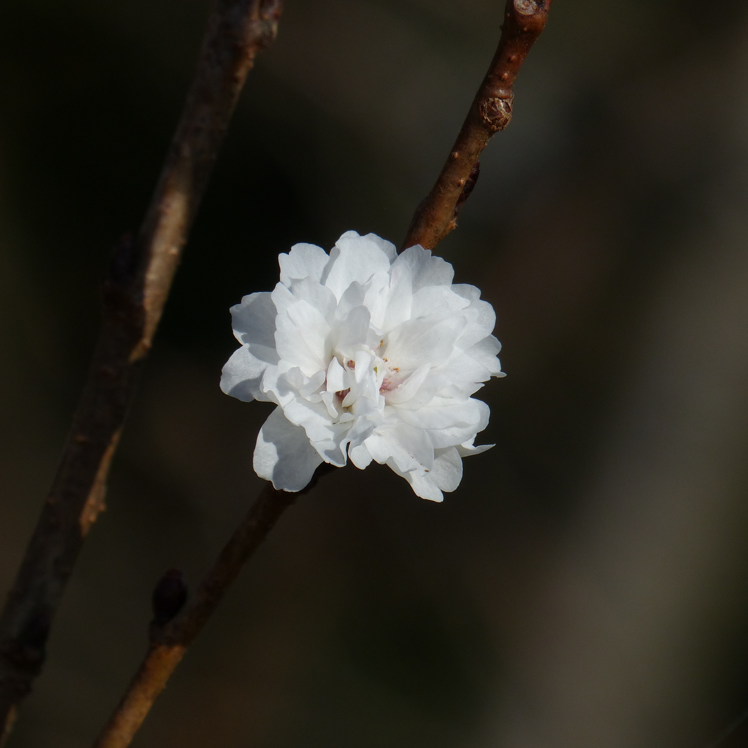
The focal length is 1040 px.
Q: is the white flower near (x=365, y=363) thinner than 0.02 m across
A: No.
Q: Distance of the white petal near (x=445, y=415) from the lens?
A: 0.127 m.
